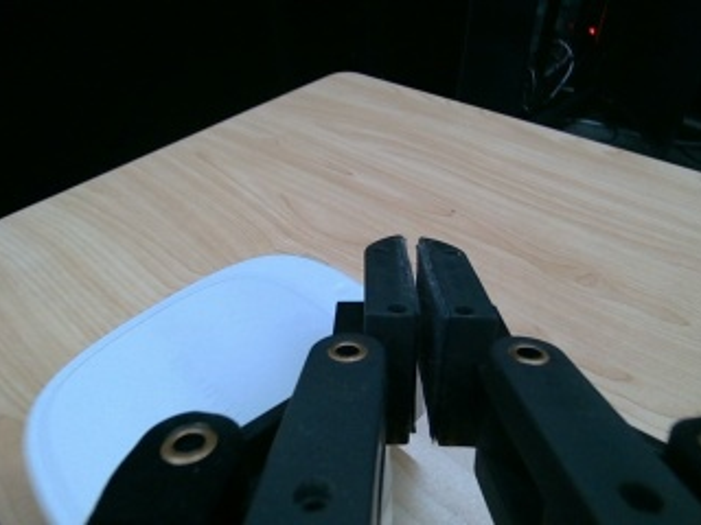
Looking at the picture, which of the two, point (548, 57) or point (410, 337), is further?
point (548, 57)

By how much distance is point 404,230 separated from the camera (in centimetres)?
34.9

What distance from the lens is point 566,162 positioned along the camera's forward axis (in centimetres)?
40.4

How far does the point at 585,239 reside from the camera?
1.074 feet

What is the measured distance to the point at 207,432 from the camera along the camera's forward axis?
0.061 m

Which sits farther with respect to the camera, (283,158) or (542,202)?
(283,158)

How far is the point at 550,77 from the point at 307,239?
1.808 metres

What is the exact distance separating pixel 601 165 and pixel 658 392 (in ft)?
0.758

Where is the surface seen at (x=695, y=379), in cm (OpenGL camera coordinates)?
(17.9, -6.1, -23.8)

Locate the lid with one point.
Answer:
[191,355]

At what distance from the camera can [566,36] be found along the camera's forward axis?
5.658 feet

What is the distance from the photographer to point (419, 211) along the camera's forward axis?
1.201 ft

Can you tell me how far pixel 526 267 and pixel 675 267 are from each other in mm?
96

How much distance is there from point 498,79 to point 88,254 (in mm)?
1338

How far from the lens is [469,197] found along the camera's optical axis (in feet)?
1.229

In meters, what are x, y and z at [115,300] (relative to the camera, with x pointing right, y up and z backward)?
(-0.153, -0.025, -0.316)

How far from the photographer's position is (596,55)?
1679 millimetres
